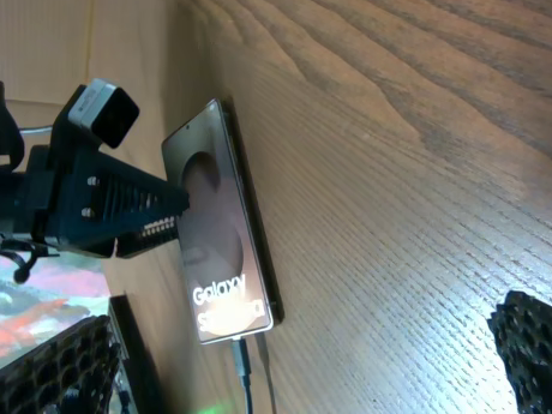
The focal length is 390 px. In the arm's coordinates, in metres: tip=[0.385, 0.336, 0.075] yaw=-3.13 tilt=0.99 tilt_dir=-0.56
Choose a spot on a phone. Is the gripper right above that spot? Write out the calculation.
Phone: pixel (225, 256)
Going straight down, the gripper lands at: (462, 295)
Error right in the picture ≈ -0.164 m
Error up in the picture ≈ 0.001 m
Picture right, in the arm's axes = (cos(yaw), sin(yaw)) = (cos(-3.13), sin(-3.13)) = (-1.000, -0.012)
Picture up, in the arm's axes = (-sin(yaw), cos(yaw)) = (0.012, -1.000)
Move = error right × picture right + error up × picture up = -0.164 × (-1.000, -0.012) + 0.001 × (0.012, -1.000) = (0.164, 0.001) m
Target = tip + move = (0.385, 0.336) + (0.164, 0.001) = (0.549, 0.337) m
Distance to move = √(0.164² + 0.001²) = 0.164 m
Lined up (within 0.02 m)? 0.164 ≥ 0.02, so no
